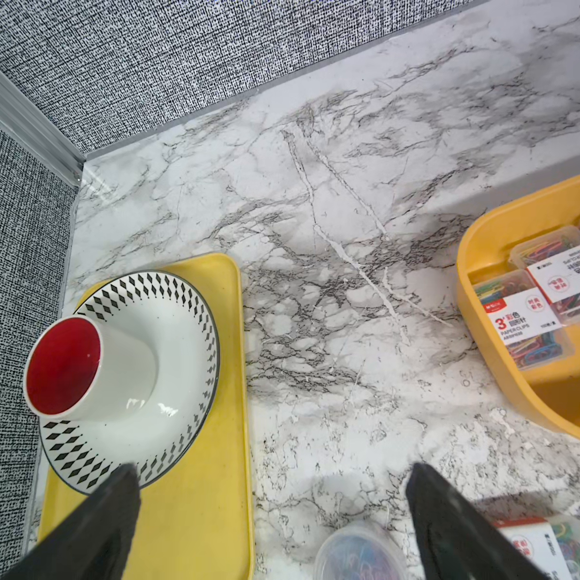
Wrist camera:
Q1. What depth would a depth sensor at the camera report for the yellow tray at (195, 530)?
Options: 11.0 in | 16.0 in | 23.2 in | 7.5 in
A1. 11.0 in

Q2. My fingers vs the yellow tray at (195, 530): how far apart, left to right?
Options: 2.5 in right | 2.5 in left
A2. 2.5 in left

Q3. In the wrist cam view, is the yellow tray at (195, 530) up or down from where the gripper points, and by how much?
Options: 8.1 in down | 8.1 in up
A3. 8.1 in down

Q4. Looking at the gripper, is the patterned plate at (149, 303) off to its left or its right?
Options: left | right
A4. left

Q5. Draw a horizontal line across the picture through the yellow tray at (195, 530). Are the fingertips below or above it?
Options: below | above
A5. above

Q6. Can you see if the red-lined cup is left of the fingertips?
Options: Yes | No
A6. Yes

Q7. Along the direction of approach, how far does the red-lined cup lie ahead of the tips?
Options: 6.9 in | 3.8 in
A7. 6.9 in

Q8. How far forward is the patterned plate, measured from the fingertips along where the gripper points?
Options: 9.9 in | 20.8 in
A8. 9.9 in

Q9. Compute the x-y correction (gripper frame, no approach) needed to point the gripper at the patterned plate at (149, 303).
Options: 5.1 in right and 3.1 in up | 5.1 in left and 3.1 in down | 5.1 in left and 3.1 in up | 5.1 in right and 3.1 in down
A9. 5.1 in left and 3.1 in down

